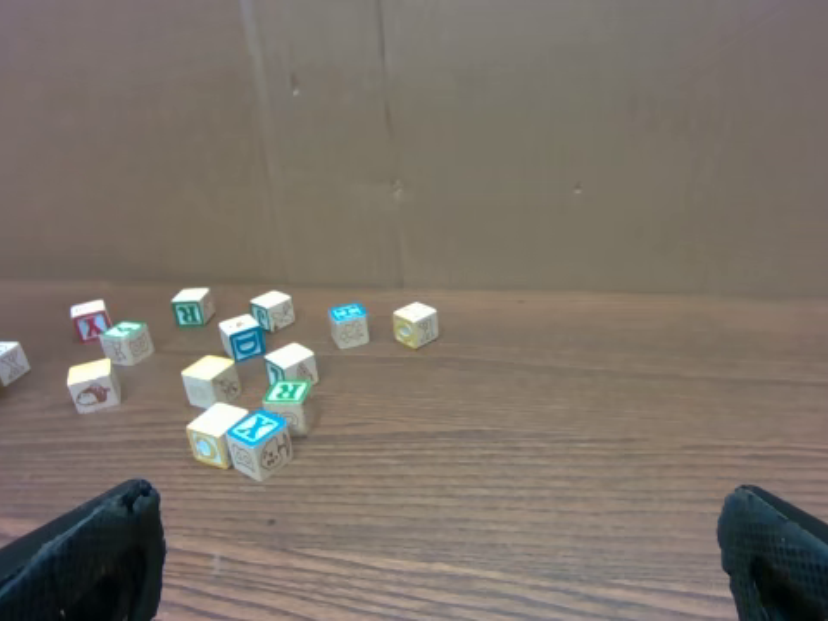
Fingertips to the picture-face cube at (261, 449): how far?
299 millimeters
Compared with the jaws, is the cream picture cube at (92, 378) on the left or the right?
left
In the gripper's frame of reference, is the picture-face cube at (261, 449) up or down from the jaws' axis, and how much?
down: 162 millimeters
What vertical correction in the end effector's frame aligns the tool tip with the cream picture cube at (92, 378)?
down: 163 millimeters
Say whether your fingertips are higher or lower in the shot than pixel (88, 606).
higher
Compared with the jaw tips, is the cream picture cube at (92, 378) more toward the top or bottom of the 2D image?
top
